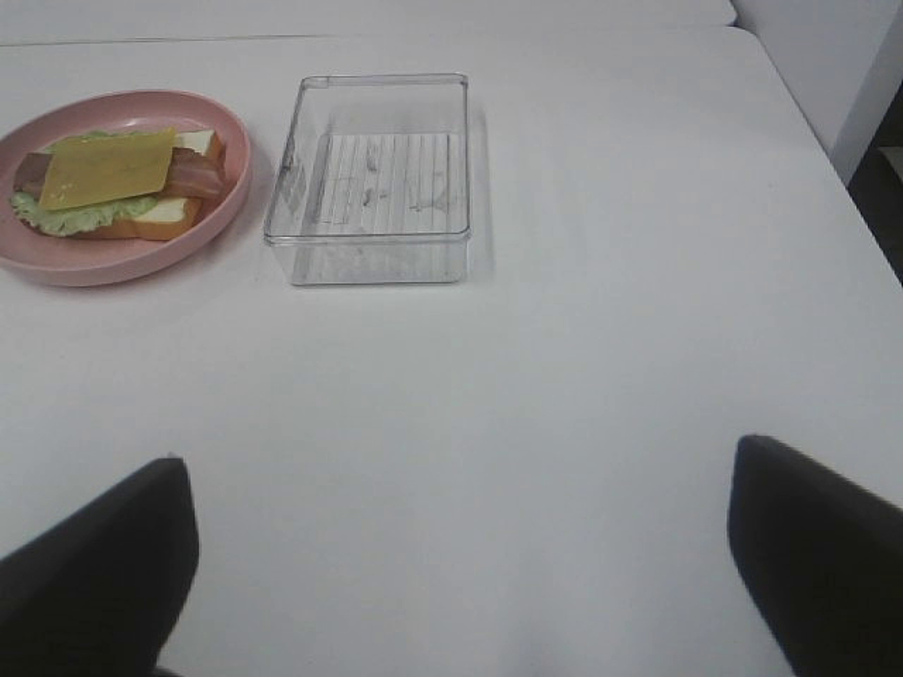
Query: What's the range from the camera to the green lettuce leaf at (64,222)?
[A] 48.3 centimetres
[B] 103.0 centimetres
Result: [A] 48.3 centimetres
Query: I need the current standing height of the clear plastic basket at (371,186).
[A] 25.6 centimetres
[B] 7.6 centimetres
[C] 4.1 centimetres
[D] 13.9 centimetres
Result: [C] 4.1 centimetres
